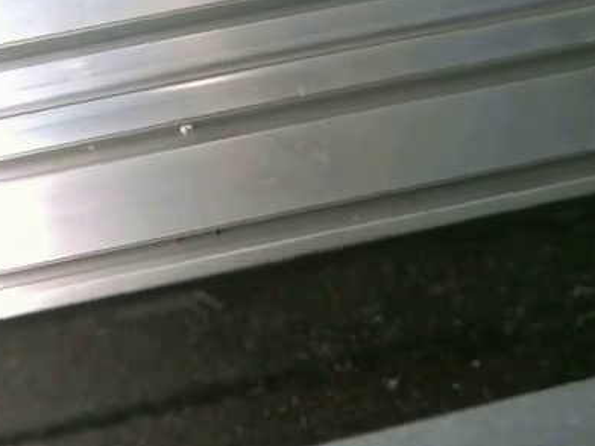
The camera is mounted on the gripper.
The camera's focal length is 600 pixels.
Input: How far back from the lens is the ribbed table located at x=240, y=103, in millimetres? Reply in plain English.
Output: About 220 millimeters from the camera.
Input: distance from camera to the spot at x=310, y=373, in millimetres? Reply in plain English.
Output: Looks like 42 millimeters.
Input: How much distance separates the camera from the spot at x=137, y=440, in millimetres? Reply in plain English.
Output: Maybe 41 millimeters.
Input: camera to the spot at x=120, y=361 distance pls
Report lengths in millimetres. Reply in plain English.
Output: Roughly 40 millimeters.
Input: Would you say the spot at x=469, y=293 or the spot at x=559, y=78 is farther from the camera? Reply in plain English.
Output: The spot at x=559, y=78 is further.
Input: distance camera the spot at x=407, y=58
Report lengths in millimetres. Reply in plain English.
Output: I'd say 227 millimeters.
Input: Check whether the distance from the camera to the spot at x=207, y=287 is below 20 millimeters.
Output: no
